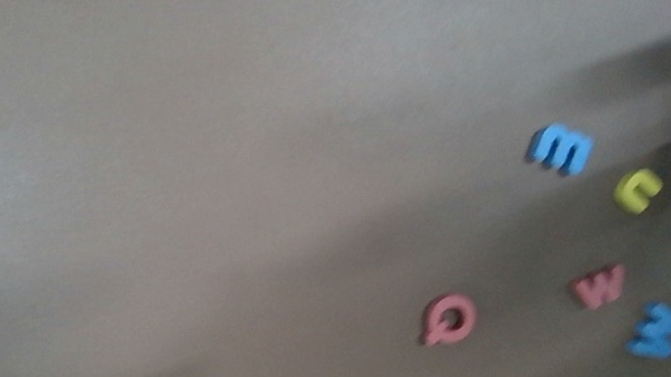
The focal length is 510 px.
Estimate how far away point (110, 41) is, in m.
0.283
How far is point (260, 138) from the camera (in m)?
0.306
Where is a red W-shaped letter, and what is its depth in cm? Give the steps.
Position in the image: (598, 288)
Opposite edges: (578, 297), (623, 278)
Span in the image = sqrt((623 - 578)^2 + (297 - 278)^2) = 49 px
Actual span ≈ 3.5 cm
Depth = focal length * actual span / span in the image = 510 * 3.5 / 49 = 36.4 cm
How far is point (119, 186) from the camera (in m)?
0.298
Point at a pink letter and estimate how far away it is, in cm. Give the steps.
Position in the image: (438, 331)
Opposite edges: (424, 319), (475, 319)
Span in the image = 475 - 424 = 51 px
Actual span ≈ 3.6 cm
Depth = focal length * actual span / span in the image = 510 * 3.6 / 51 = 36.0 cm
